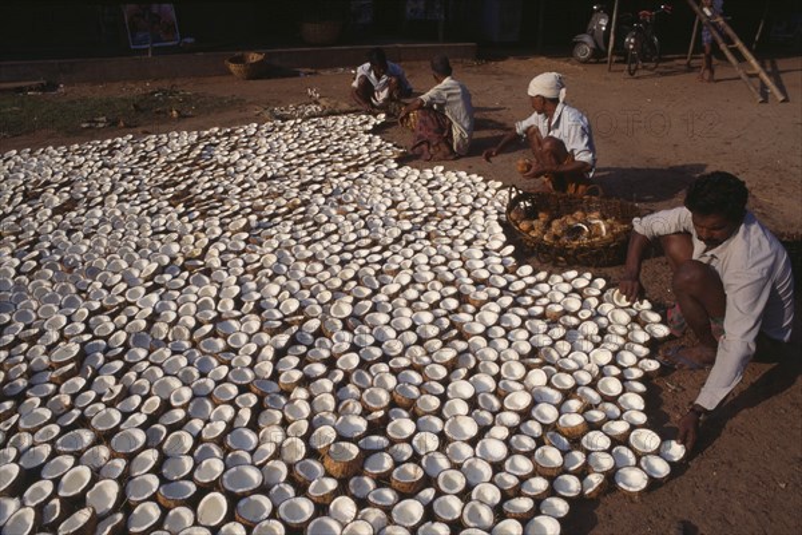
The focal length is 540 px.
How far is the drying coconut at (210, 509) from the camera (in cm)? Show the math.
Edges: (212, 491), (212, 527)
True span ≈ 13.7 cm
Apparent span = 527 - 491 = 36 px
Depth = focal length * true span / apparent span = 540 * 13.7 / 36 = 205.5 cm
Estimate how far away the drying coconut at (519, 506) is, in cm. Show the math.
Edges: (502, 508), (536, 508)
True span ≈ 13.2 cm
Apparent span = 536 - 502 = 34 px
Depth = focal length * true span / apparent span = 540 * 13.2 / 34 = 209.6 cm
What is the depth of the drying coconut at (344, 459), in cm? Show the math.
Edges: (322, 459), (362, 459)
True span ≈ 16.6 cm
Apparent span = 362 - 322 = 40 px
Depth = focal length * true span / apparent span = 540 * 16.6 / 40 = 224.1 cm
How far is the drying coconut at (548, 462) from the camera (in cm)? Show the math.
Edges: (548, 445), (548, 476)
True span ≈ 13.1 cm
Apparent span = 476 - 445 = 31 px
Depth = focal length * true span / apparent span = 540 * 13.1 / 31 = 228.2 cm
